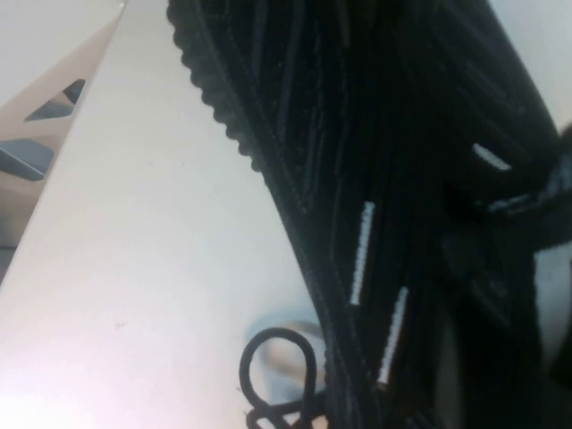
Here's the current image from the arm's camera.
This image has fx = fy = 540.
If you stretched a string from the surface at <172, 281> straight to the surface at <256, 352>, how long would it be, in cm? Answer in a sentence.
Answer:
Measured in 3D, the distance from the surface at <172, 281> to the surface at <256, 352> is 5.1 centimeters.
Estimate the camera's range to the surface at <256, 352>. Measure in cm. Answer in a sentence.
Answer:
The surface at <256, 352> is at a depth of 23.9 centimeters.
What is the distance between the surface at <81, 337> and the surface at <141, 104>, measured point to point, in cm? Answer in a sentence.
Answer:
The distance of the surface at <81, 337> from the surface at <141, 104> is about 12.1 centimeters.
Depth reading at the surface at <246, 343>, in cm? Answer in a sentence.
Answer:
From the lens, the surface at <246, 343> is about 23.9 centimeters away.
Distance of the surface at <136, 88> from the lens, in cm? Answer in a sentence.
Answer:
The depth of the surface at <136, 88> is 28.4 centimeters.
